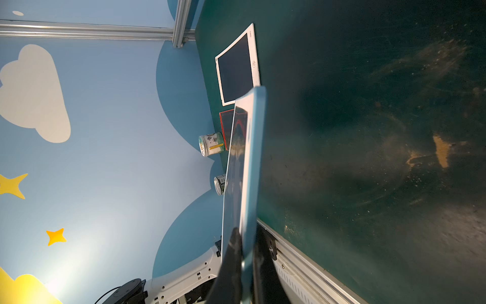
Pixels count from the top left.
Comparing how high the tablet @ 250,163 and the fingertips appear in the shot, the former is higher.
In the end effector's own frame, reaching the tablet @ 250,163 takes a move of 0 cm to the right, 5 cm up and 0 cm forward.
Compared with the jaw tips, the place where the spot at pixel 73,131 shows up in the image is higher.
